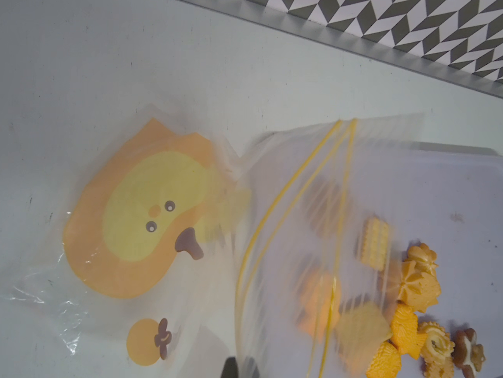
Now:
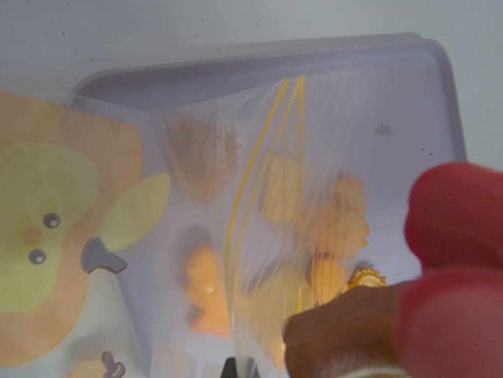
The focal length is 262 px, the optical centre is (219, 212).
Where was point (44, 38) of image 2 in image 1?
[244, 112]
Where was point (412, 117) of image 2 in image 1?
[482, 214]
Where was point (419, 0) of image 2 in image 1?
[496, 125]
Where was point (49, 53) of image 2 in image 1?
[245, 121]
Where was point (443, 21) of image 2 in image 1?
out of view
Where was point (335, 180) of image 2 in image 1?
[411, 248]
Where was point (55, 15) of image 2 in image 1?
[252, 100]
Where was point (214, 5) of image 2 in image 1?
[343, 106]
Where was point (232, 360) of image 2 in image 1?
on the gripper
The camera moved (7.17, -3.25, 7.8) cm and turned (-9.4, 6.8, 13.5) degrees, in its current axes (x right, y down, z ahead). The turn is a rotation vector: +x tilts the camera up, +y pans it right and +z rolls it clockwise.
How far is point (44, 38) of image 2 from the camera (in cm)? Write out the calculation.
In image 1: (244, 112)
Lens distortion: small, but non-square pixels can throw off triangulation
Depth ≈ 15.2 cm
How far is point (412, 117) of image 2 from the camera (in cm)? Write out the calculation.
In image 1: (482, 214)
Lens distortion: small, but non-square pixels can throw off triangulation
Depth ≈ 28.6 cm
